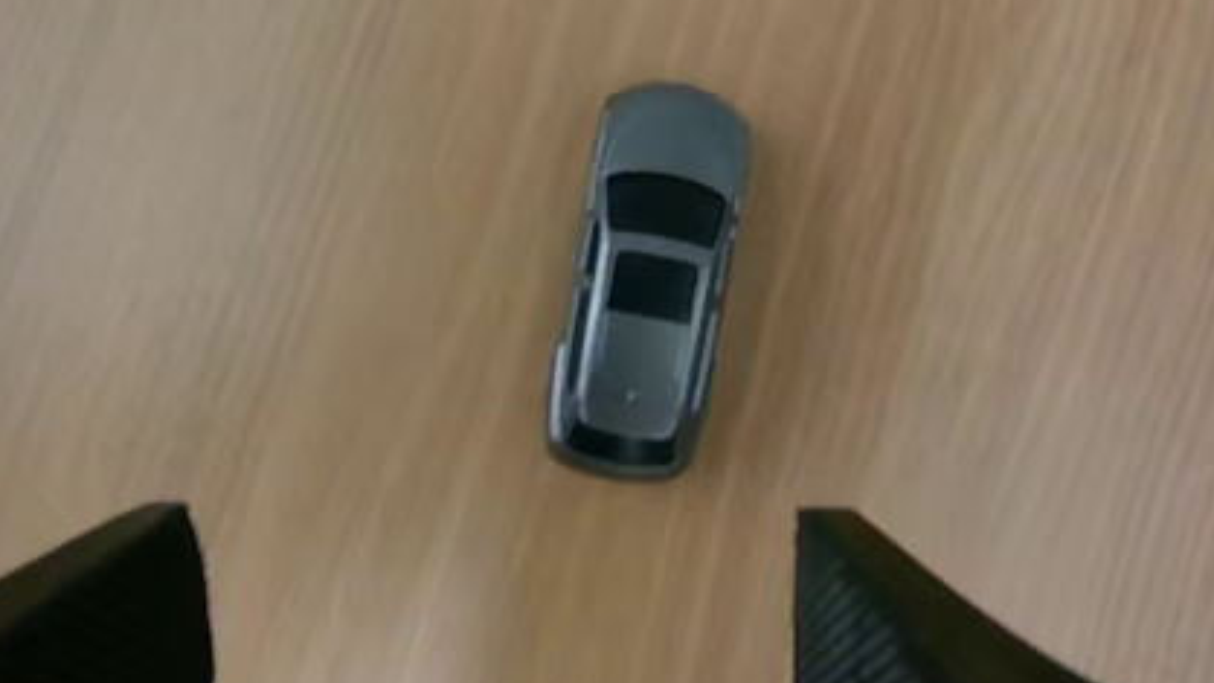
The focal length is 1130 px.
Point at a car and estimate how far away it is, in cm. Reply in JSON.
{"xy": [649, 277], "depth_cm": 18.1}
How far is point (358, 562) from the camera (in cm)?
19.8
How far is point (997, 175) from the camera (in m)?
0.206
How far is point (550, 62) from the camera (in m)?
0.207
